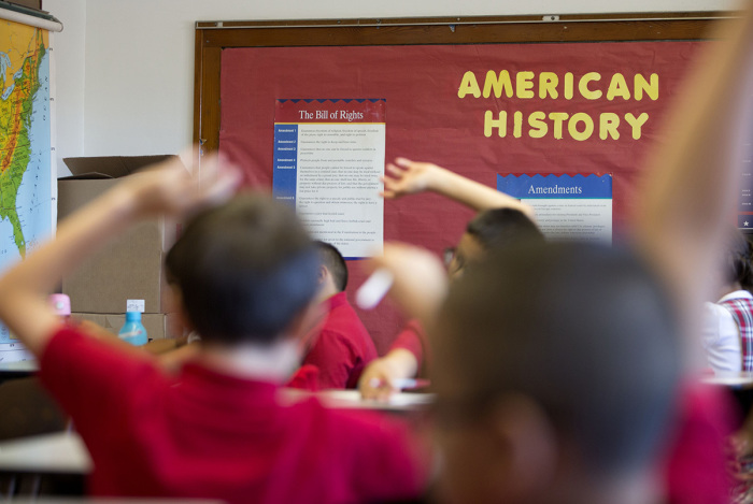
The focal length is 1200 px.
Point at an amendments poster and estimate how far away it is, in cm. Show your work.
Pixel: (332, 169)
Endpoints: (314, 100), (356, 257)
Apparent size = sqrt((356 - 314)^2 + (257 - 100)^2) = 163 px
Physical size: about 58.4 cm
Depth = focal length * physical size / apparent size = 1200 * 58.4 / 163 = 429.9 cm
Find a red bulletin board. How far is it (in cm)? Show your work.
Pixel: (457, 113)
Endpoints: (195, 121), (664, 109)
Apparent size = sqrt((664 - 195)^2 + (121 - 109)^2) = 469 px
Physical size: about 166.3 cm
Depth = focal length * physical size / apparent size = 1200 * 166.3 / 469 = 425.5 cm
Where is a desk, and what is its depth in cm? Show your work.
Pixel: (360, 402)
Endpoints: (280, 396), (430, 403)
Apparent size = sqrt((430 - 280)^2 + (403 - 396)^2) = 150 px
Physical size: about 33.9 cm
Depth = focal length * physical size / apparent size = 1200 * 33.9 / 150 = 271.2 cm
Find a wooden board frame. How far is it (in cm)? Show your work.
Pixel: (413, 37)
Endpoints: (198, 62), (736, 15)
Apparent size = sqrt((736 - 198)^2 + (62 - 15)^2) = 540 px
Physical size: about 192.5 cm
Depth = focal length * physical size / apparent size = 1200 * 192.5 / 540 = 427.8 cm
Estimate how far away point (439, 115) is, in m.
4.28
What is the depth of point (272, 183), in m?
4.35
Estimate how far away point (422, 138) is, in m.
4.29
